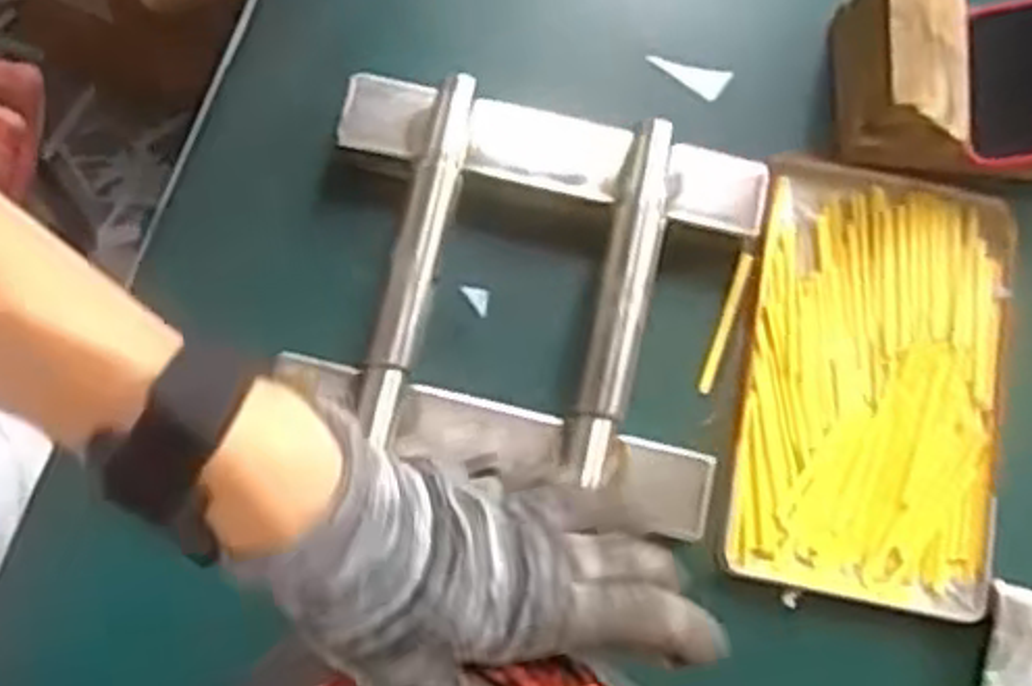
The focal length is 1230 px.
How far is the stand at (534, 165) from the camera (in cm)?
55.2
